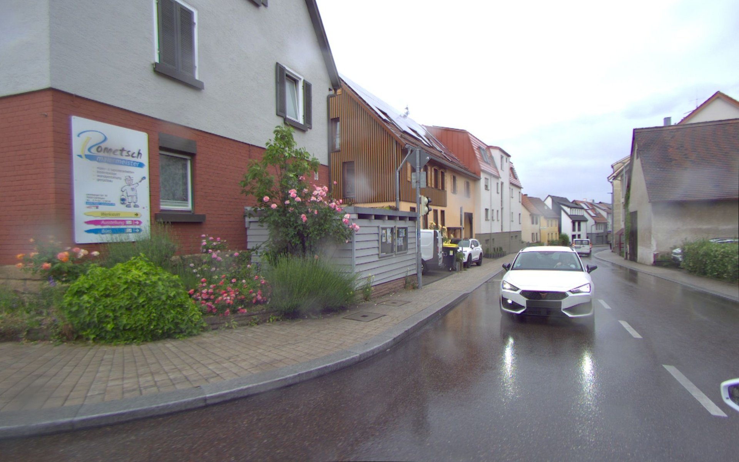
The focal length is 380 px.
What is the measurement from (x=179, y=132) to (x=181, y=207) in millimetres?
1524

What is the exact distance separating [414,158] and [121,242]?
8.42m

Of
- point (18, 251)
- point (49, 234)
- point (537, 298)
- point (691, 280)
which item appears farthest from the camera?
point (691, 280)

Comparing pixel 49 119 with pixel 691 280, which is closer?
pixel 49 119

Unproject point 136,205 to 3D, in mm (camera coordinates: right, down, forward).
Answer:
(-4452, -523, 7163)

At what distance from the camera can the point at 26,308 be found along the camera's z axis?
5403mm

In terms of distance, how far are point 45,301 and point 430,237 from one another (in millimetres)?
13409

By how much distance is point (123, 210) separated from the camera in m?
6.94

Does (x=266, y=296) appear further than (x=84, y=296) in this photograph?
Yes

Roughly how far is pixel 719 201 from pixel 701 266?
10.2 m

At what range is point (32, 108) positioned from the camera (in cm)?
597

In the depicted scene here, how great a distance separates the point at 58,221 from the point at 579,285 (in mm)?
9179

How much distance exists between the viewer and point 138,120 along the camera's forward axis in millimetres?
7302

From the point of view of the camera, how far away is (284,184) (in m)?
8.78

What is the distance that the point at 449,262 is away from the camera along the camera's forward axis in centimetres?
1880

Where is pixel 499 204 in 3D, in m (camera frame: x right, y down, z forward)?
(14.55, -3.20, 43.23)

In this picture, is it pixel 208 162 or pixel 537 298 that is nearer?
pixel 537 298

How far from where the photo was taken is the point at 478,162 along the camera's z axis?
34.7 meters

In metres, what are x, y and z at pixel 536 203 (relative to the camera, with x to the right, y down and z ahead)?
(31.79, -5.70, 73.49)

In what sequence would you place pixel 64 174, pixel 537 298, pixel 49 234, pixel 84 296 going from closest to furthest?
1. pixel 84 296
2. pixel 49 234
3. pixel 64 174
4. pixel 537 298

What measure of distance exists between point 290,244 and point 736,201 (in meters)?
27.9

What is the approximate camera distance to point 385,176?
2115cm

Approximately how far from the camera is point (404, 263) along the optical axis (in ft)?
39.2
